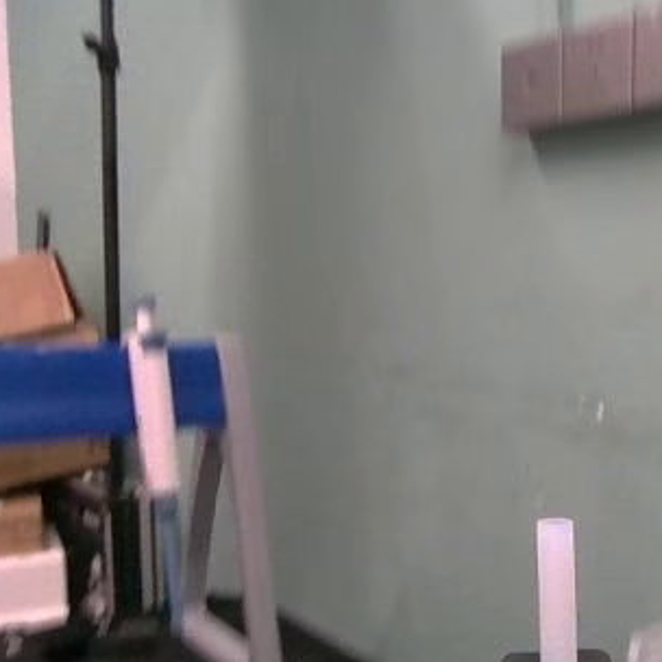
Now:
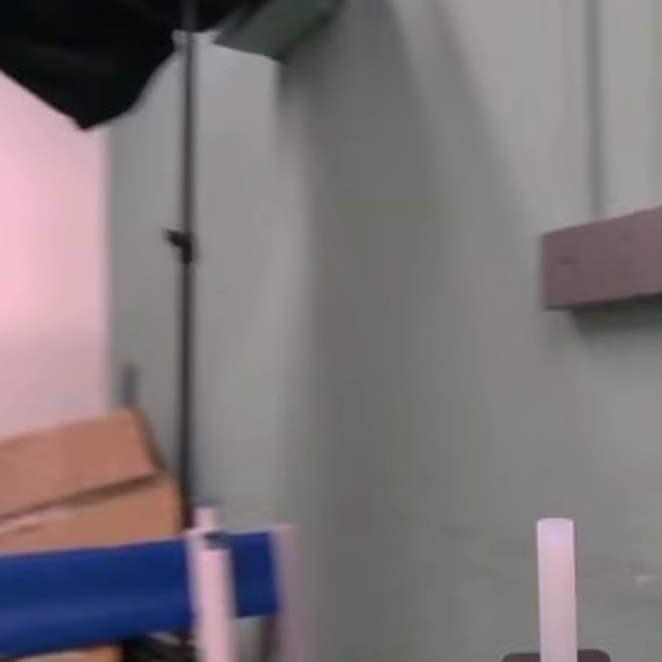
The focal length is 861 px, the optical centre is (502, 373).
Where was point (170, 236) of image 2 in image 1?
[88, 41]
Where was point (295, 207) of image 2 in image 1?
[225, 29]
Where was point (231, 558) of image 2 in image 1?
[170, 368]
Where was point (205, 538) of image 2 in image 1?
[142, 342]
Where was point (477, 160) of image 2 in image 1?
out of view
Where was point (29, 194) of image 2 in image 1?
out of view
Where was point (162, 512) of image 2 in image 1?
hidden
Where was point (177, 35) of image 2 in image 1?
out of view
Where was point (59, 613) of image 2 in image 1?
out of view
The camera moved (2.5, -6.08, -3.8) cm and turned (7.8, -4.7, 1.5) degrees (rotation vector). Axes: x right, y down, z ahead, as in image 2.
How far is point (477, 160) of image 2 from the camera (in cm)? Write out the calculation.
Match in image 1: out of view, so can't triangulate
Depth by eye ≈ 110.7 cm
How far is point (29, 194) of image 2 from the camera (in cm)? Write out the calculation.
Match in image 1: out of view, so can't triangulate
Depth by eye ≈ 244.1 cm
